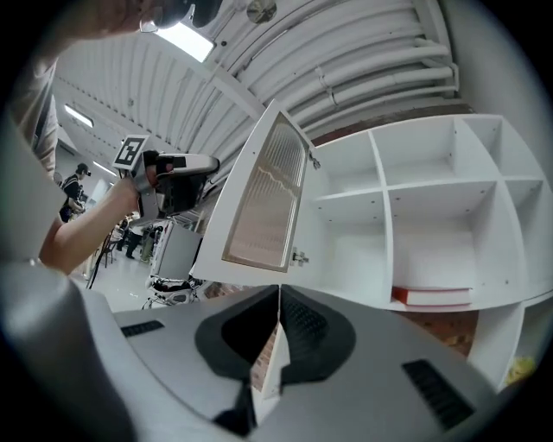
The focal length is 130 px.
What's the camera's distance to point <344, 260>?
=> 522 mm
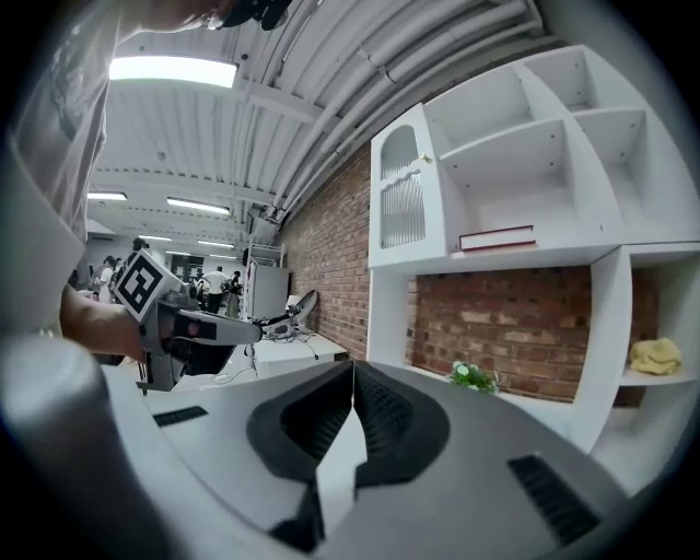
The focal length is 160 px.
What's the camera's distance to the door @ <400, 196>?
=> 515 mm
